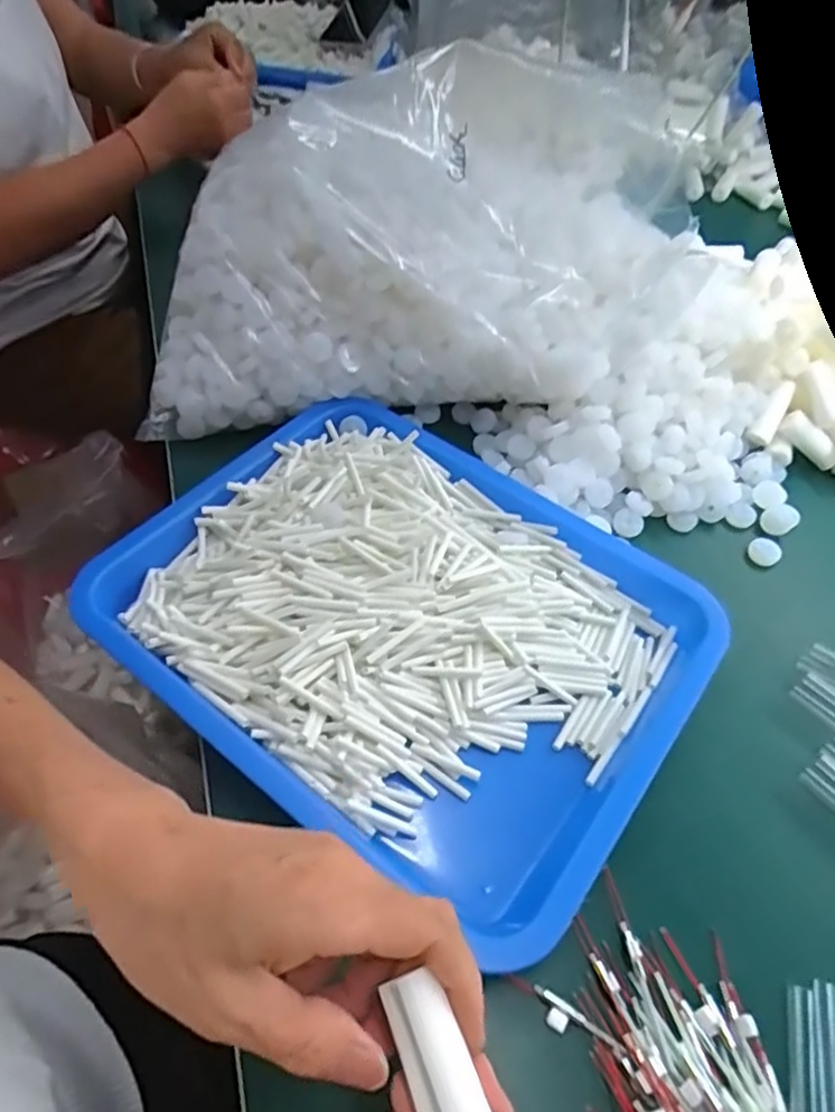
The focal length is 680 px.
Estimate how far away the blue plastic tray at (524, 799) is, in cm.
41.4
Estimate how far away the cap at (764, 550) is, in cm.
48.7
